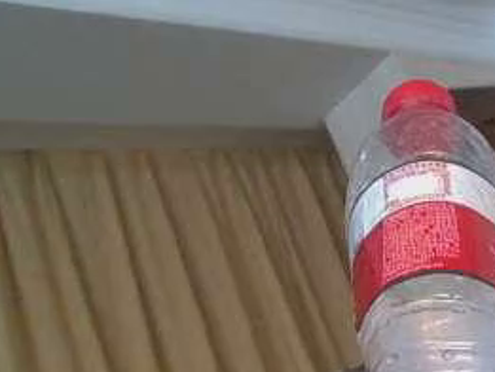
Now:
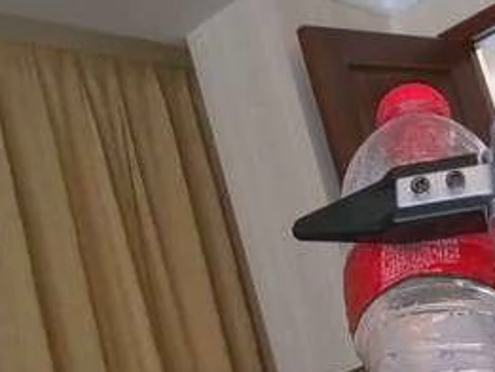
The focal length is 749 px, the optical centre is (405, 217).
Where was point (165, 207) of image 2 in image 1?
[323, 282]
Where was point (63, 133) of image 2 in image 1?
[224, 225]
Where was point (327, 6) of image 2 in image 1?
[450, 68]
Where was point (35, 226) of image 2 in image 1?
[211, 316]
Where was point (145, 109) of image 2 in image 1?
[292, 192]
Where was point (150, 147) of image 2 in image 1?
[302, 227]
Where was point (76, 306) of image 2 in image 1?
out of view
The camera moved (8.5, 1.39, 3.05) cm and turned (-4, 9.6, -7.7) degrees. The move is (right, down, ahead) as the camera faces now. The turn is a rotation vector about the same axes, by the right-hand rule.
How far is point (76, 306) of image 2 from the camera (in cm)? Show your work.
Same point in image 1: out of view, so can't triangulate
Depth by eye: about 245.1 cm
